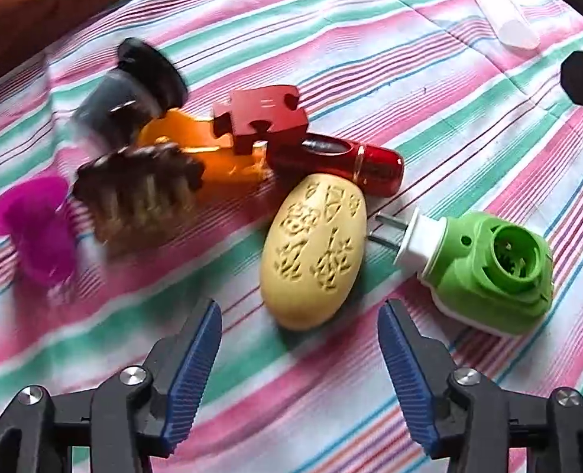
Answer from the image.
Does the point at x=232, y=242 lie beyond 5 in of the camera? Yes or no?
yes
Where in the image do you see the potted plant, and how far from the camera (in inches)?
I can't see the potted plant here.
